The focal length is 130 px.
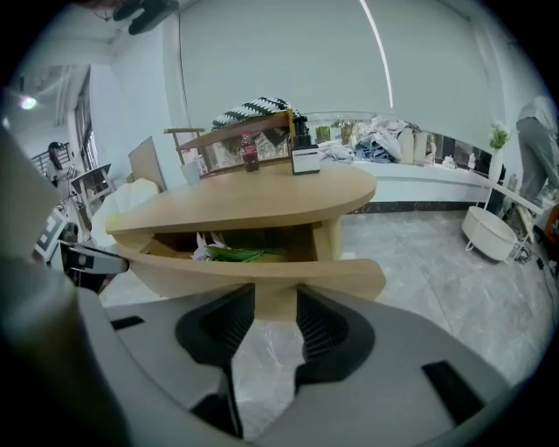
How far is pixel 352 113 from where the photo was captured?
73.9cm

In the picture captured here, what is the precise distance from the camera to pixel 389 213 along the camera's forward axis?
0.870m

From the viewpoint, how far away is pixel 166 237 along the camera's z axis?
0.260 meters

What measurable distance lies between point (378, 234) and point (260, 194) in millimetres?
826

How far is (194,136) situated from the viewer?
3.328 feet

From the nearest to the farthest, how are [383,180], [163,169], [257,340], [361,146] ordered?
[257,340] < [383,180] < [361,146] < [163,169]

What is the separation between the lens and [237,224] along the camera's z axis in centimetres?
16.0

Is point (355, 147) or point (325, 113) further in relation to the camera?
point (355, 147)

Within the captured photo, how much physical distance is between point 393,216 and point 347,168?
2.809ft

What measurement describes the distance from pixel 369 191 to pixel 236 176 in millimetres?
424

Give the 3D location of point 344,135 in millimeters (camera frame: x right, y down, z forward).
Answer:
(611, -792, 1014)

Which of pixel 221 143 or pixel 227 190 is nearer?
pixel 227 190

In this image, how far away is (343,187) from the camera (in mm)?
196

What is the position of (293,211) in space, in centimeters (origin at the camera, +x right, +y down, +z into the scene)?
(1.7, -1.2, 14.9)

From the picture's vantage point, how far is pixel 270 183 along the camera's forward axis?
0.278 m

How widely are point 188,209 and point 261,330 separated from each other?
458 mm

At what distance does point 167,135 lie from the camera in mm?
845

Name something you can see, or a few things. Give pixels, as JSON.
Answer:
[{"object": "white stool", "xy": [490, 231]}]
